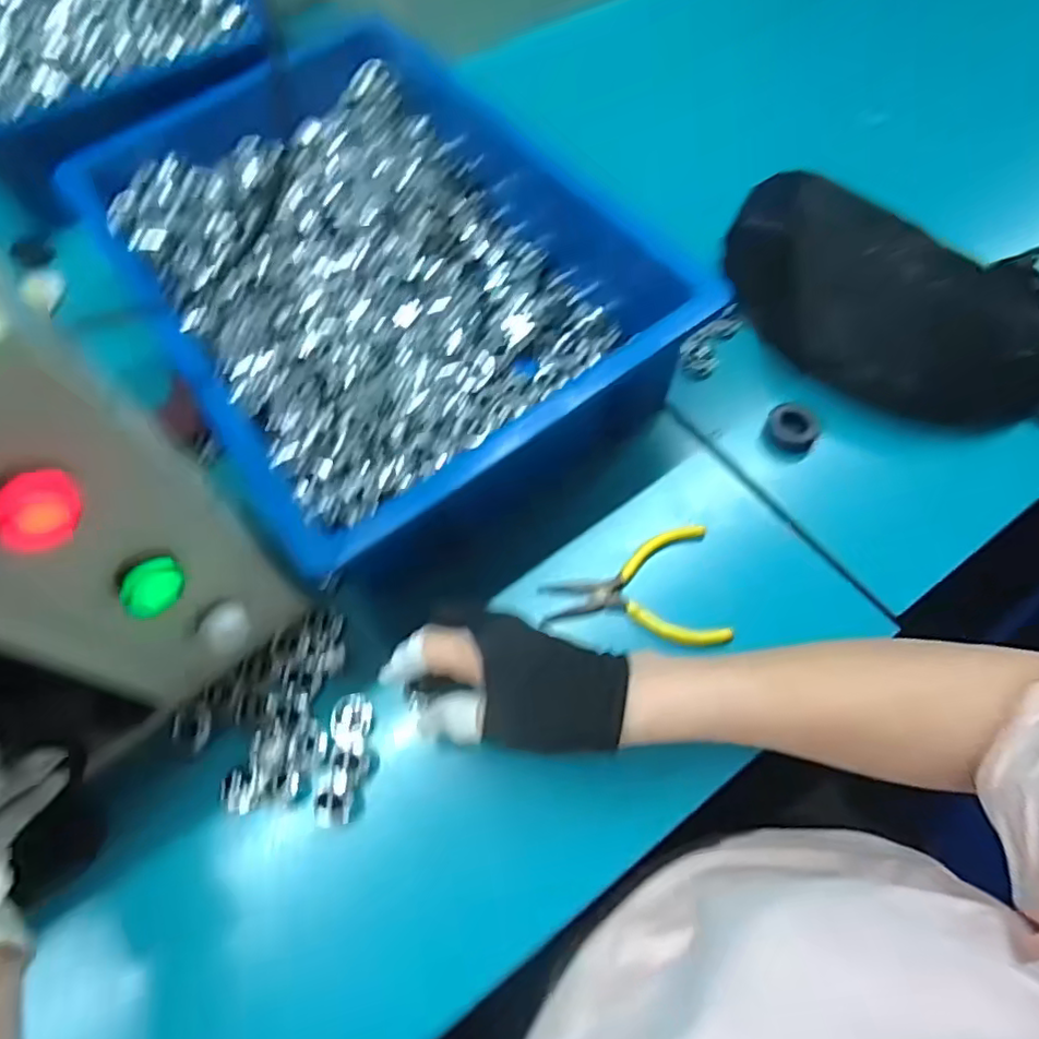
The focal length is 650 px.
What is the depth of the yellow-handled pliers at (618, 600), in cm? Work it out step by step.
Edge pixels: (539, 589), (733, 635)
Physical size parallel to the image plane ≈ 13.7 cm
Apparent size = sqrt((733 - 539)^2 + (635 - 589)^2) = 199 px
Distance from the camera = focal length * physical size / apparent size = 650 * 13.7 / 199 = 44.7 cm
